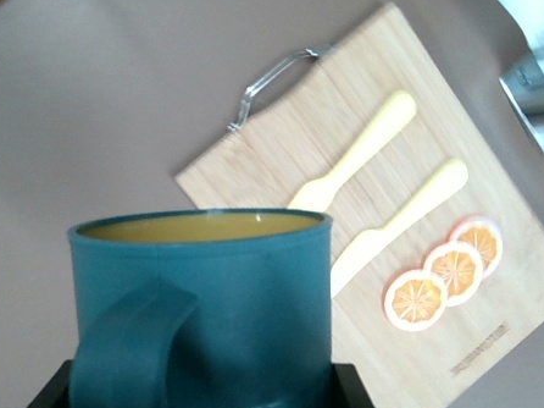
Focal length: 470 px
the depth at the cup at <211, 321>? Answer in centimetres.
Maybe 10.8 cm.
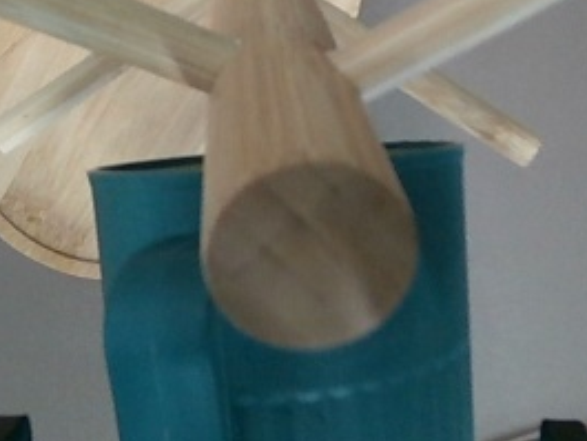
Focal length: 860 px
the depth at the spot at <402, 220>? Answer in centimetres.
Maybe 9.3 cm.
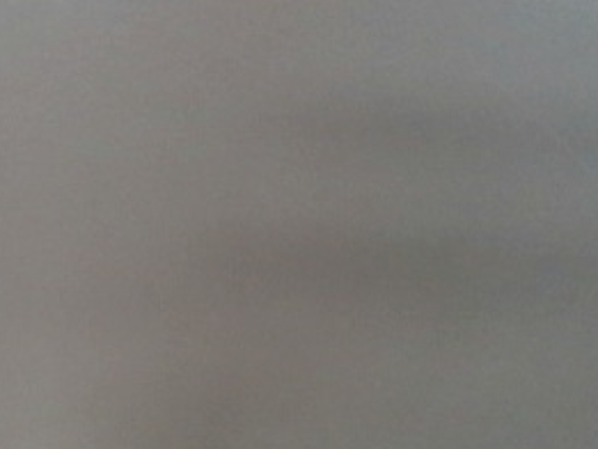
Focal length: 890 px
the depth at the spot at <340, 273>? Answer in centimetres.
Maybe 65.6 cm.
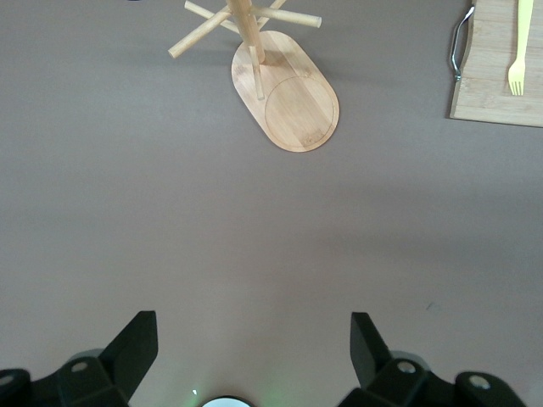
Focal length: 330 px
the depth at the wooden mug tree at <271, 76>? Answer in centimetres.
Maybe 56.6 cm.
